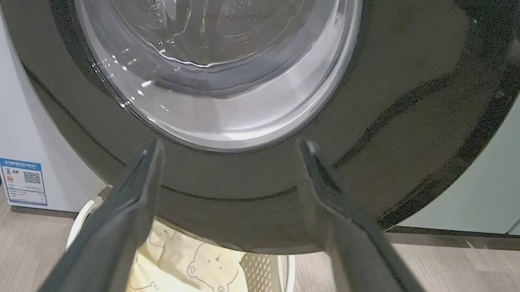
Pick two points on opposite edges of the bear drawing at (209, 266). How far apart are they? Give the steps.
Real size ≈ 6.7 cm
Opposite edges: (194, 257), (233, 280)
Size in pixels = √((233 - 194)² + (280 - 257)²) = 45 px
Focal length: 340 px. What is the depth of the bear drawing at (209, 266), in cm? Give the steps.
Distance from the camera = focal length · real size / size in pixels = 340 · 6.7 / 45 = 50.6 cm
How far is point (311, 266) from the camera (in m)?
0.656
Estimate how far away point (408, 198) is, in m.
0.232
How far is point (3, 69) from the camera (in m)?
0.460
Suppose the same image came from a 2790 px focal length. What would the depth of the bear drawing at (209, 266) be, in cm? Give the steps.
Distance from the camera = focal length · real size / size in pixels = 2790 · 6.7 / 45 = 415.4 cm
